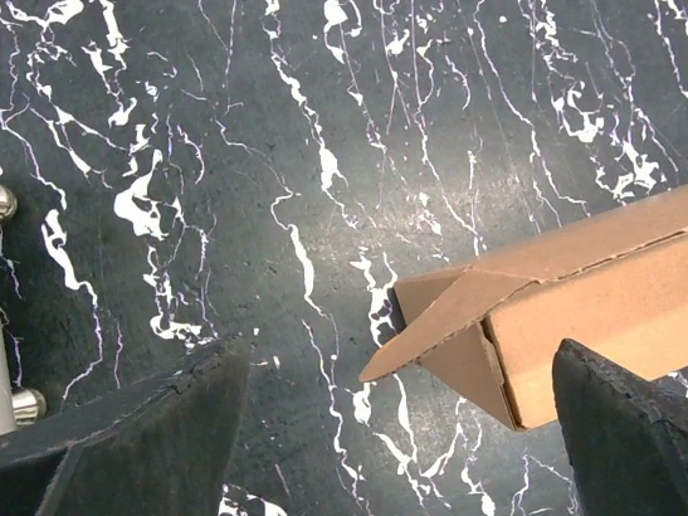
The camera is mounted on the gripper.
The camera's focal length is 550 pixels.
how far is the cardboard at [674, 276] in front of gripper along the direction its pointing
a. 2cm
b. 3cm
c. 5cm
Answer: c
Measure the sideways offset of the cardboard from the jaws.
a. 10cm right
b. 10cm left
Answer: a
